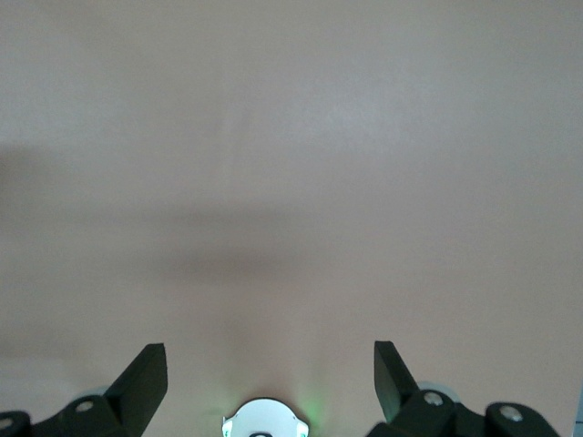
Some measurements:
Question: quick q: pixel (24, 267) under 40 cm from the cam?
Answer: Nope.

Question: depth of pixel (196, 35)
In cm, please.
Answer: Approximately 64.2 cm.

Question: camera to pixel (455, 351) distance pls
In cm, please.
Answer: Approximately 74.6 cm.

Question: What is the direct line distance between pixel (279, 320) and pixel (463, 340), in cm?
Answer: Approximately 39.2 cm.

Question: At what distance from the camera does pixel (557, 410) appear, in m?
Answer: Approximately 0.766 m.

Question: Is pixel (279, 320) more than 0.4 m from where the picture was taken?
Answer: Yep.

